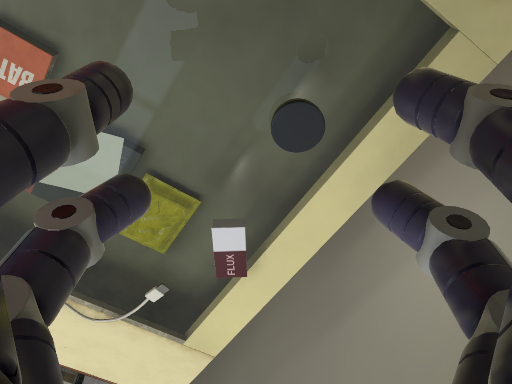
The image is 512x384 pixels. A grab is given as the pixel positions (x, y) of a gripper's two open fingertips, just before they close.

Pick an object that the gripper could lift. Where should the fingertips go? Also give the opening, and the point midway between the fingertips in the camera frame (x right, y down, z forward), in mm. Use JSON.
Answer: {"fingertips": [[259, 127], [331, 103]], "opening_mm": 71, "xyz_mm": [37, -73, 385]}

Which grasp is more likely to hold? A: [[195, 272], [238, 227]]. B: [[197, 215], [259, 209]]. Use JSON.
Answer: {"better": "B", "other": "finger_hits_object"}

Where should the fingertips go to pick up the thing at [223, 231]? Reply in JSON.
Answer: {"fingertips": [[206, 236], [256, 235]]}

